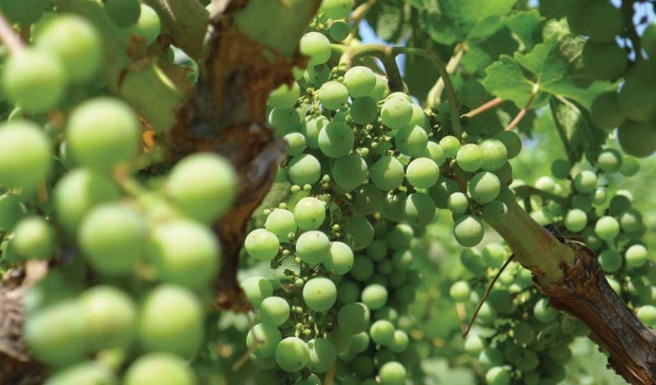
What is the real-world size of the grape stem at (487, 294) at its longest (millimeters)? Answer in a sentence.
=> Taking its longest dimension, the grape stem at (487, 294) measures about 39 millimetres.
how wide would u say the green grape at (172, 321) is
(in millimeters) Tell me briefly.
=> In reality, the green grape at (172, 321) is 16 millimetres wide.
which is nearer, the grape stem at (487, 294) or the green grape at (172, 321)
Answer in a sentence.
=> Comparing how far the grape stem at (487, 294) and the green grape at (172, 321) are from the camera, the nearer is the green grape.
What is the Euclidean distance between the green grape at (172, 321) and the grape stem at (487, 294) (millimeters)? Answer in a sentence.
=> Between the green grape at (172, 321) and the grape stem at (487, 294), the distance is 257 millimetres.
